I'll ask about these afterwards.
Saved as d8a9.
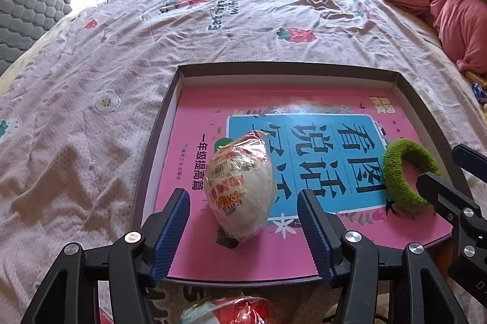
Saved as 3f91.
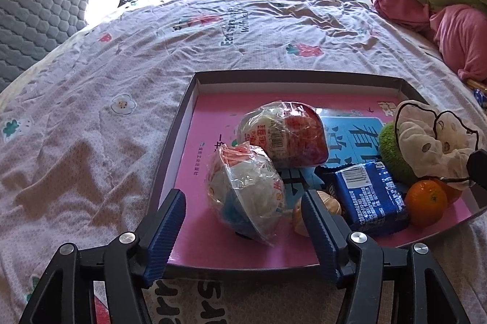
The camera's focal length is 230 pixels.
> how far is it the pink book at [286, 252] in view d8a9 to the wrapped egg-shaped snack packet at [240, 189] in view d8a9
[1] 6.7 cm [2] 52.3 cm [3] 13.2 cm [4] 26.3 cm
1
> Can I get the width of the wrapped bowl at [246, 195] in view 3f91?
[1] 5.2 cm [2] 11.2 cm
1
